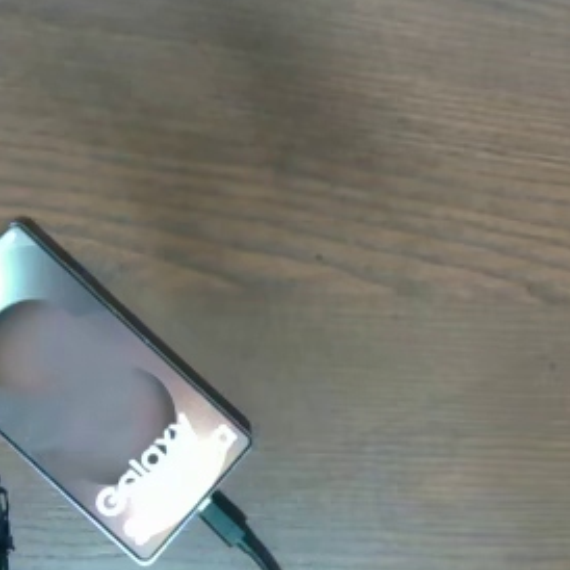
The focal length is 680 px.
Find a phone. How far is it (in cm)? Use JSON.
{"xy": [23, 335], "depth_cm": 32.9}
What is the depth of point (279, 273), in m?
0.37
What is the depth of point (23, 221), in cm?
35.0
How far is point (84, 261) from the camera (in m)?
0.35
